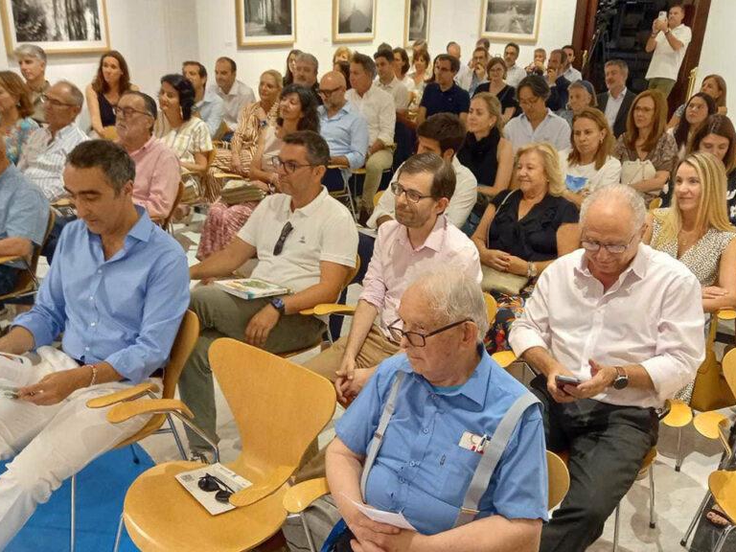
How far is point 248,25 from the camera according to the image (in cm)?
829

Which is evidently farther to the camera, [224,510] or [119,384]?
[119,384]

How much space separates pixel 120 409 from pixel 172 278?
0.56m

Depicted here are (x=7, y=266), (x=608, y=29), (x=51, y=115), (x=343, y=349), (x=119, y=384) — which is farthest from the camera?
(x=608, y=29)

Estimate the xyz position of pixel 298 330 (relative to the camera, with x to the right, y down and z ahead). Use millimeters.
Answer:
(-335, 261, 3136)

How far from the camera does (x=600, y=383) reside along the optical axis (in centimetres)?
209

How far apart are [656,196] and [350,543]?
3885mm

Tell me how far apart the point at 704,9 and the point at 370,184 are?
628cm

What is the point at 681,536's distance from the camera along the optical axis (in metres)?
2.59

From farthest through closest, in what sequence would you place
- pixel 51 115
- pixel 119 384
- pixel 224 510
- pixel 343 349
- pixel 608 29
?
pixel 608 29 > pixel 51 115 > pixel 343 349 > pixel 119 384 > pixel 224 510

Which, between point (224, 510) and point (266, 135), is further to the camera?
point (266, 135)

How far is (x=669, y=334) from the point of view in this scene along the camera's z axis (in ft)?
7.30

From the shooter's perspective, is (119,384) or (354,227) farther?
(354,227)

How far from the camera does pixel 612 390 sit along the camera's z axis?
225 cm

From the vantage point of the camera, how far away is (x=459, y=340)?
166cm

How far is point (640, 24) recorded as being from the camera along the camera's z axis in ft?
33.7

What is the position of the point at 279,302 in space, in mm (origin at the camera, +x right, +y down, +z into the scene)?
(-408, 121, 2992)

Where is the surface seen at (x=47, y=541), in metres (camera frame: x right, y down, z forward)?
(-1.25, 1.03, 2.53)

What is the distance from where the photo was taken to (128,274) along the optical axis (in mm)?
2481

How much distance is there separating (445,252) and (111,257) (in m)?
1.34

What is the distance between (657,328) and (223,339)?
1517mm

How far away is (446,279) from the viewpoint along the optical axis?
1665 mm

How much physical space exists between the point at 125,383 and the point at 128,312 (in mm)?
269
